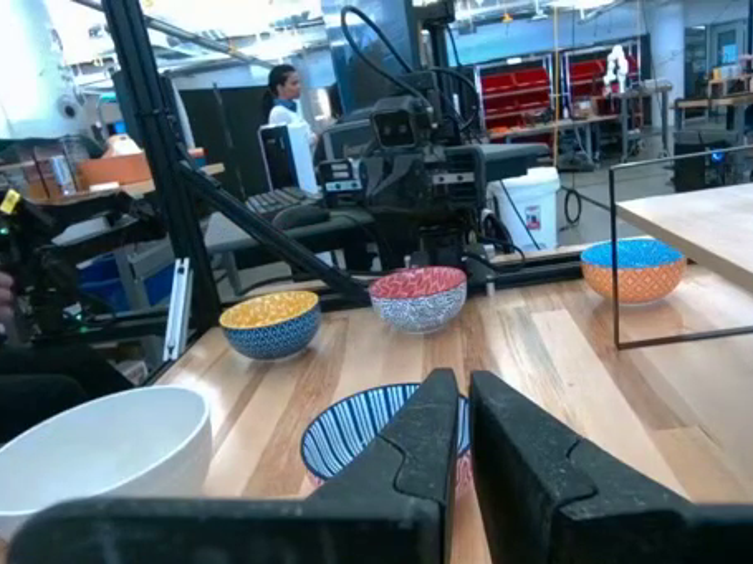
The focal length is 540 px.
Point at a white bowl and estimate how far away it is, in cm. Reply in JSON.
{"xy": [121, 447], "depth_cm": 40.6}
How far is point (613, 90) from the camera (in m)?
3.94
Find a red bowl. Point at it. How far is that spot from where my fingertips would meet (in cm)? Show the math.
Where the fingertips would meet: pixel (465, 392), depth ≈ 10.9 cm
Red bowl: pixel (419, 282), depth ≈ 69.2 cm
Ahead = object depth - fingertip depth = 69.2 - 10.9 = 58.3 cm
Right of the fingertips ≈ -0.3 cm
Down from the fingertips ≈ -4.3 cm
Total distance = sqrt(ahead^2 + right^2 + down^2) = sqrt(58.3^2 + (-0.3)^2 + (-4.3)^2) = 58.5 cm
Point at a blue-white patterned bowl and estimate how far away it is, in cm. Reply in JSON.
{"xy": [346, 427], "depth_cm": 39.2}
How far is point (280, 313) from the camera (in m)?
0.68
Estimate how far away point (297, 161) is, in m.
1.88
